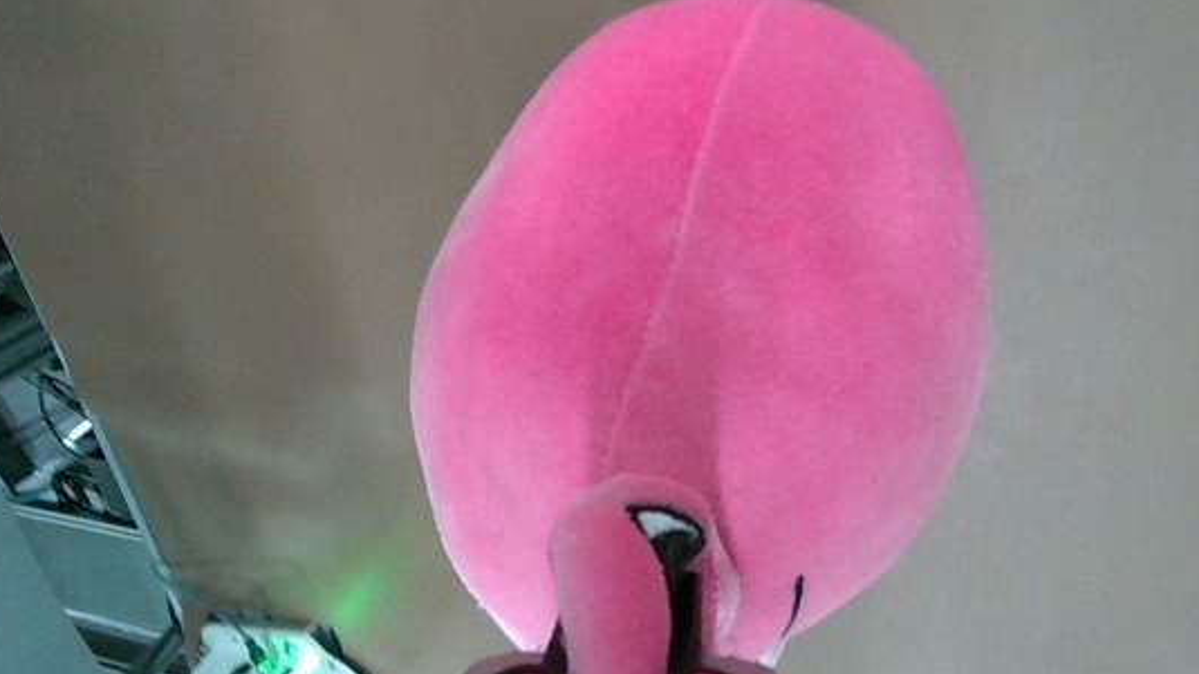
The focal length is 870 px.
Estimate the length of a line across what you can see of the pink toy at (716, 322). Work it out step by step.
Actual size ≈ 15.2 cm
Opposite edges: (479, 601), (926, 78)
Size in pixels = √((926 − 479)² + (601 − 78)²) = 688 px
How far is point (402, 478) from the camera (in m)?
0.743
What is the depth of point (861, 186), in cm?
17.5
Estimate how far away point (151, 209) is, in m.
0.662
